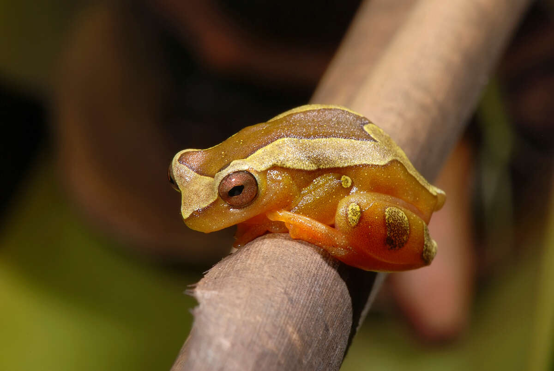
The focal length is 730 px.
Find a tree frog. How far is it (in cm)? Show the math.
Location: (315, 188)
Edges: (172, 162), (438, 208)
Size in pixels = √((438 - 172)² + (208 - 162)²) = 270 px
Real size ≈ 2.5 cm
Distance = focal length · real size / size in pixels = 730 · 2.5 / 270 = 6.8 cm
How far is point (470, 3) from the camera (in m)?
0.086
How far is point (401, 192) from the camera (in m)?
0.070
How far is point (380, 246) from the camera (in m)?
0.066
